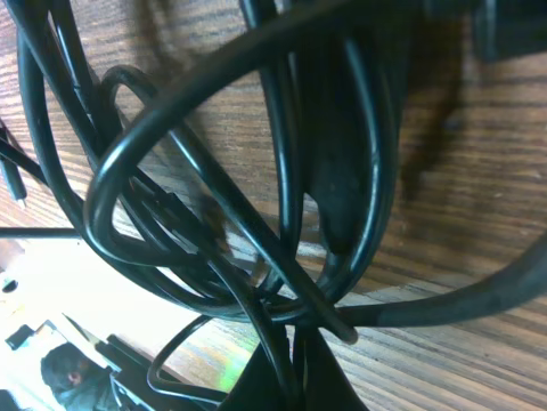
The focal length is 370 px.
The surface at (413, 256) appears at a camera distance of 7.2cm.
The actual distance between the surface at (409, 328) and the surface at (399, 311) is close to 1.0cm.
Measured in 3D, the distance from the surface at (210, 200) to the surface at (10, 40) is 7.9cm.
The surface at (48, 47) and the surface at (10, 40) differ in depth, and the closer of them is the surface at (48, 47).
